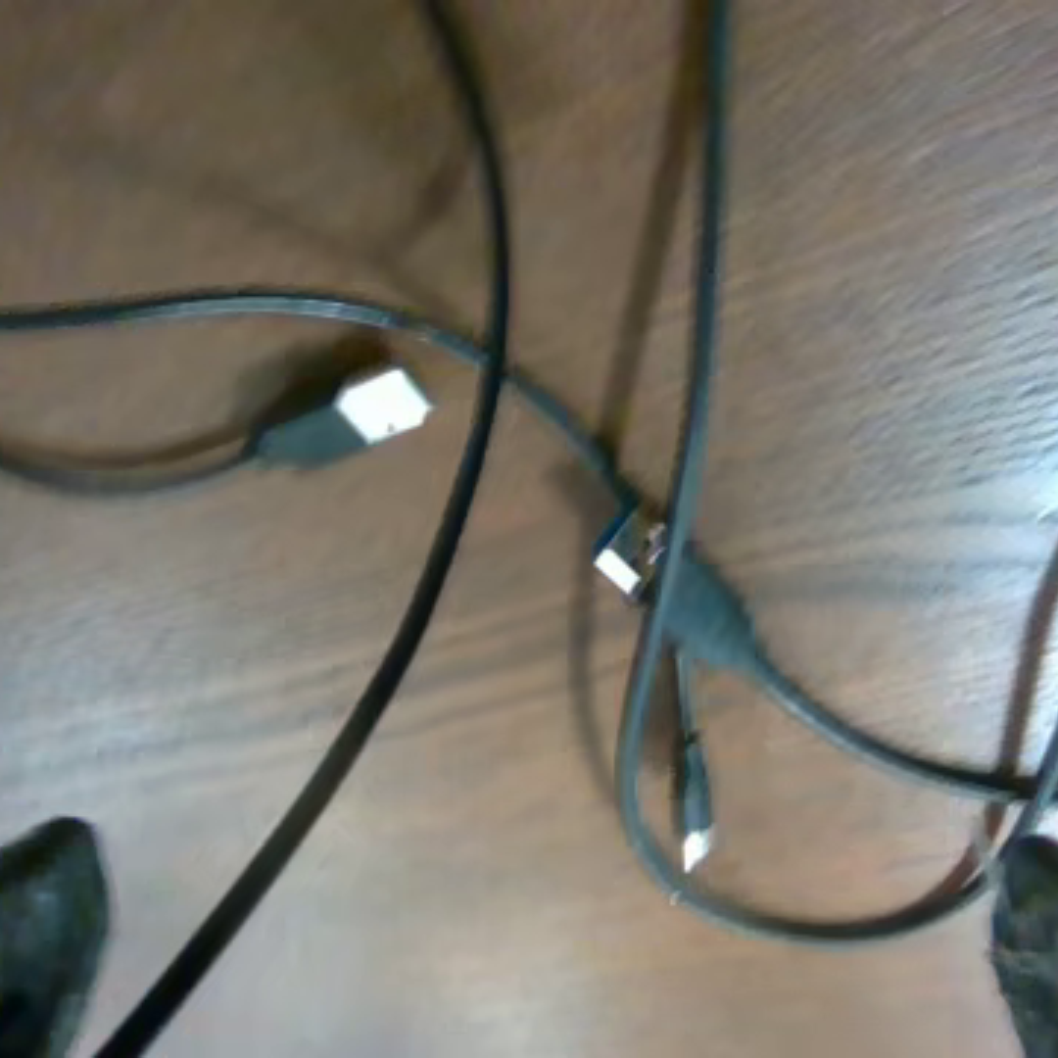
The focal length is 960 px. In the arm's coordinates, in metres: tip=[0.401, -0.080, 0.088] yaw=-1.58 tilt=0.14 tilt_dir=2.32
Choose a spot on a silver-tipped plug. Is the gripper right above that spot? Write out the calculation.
Silver-tipped plug: at (374, 398)
Going straight down, the gripper lands at: (615, 453)
Error right in the image ≈ -0.042 m
Error up in the image ≈ 0.012 m
Image right, in the arm's axes = (cos(yaw), sin(yaw)) = (cos(-1.58), sin(-1.58)) = (-0.009, -1.000)
Image up, in the arm's axes = (-sin(yaw), cos(yaw)) = (1.000, -0.009)
Move = error right × image right + error up × image up = -0.042 × (-0.009, -1.000) + 0.012 × (1.000, -0.009) = (0.012, 0.042) m
New position = tip + move = (0.401, -0.080) + (0.012, 0.042) = (0.413, -0.038) m
Length of the move = √(0.012² + 0.042²) = 0.044 m
Lined up (within 0.02 m)? 0.044 ≥ 0.02, so no
